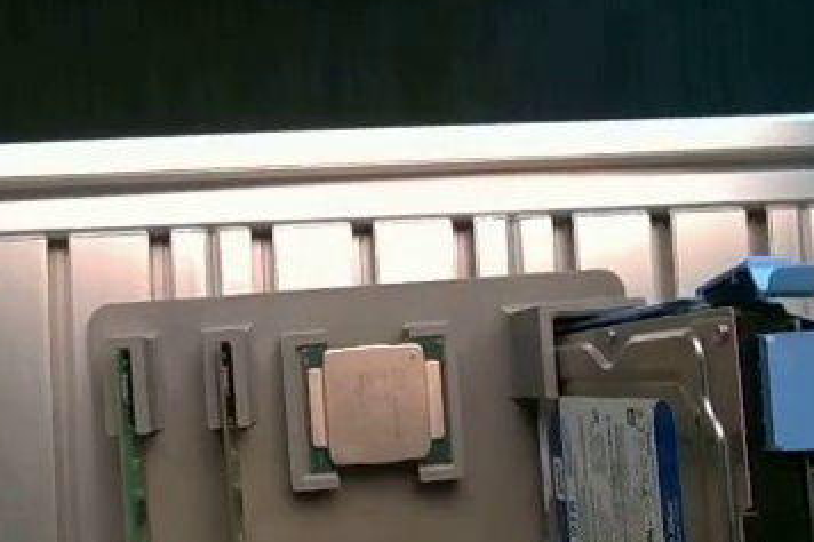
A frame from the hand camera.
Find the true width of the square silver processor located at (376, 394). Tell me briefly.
Something like 39 millimeters.
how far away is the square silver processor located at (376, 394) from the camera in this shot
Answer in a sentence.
Its depth is about 332 millimeters.
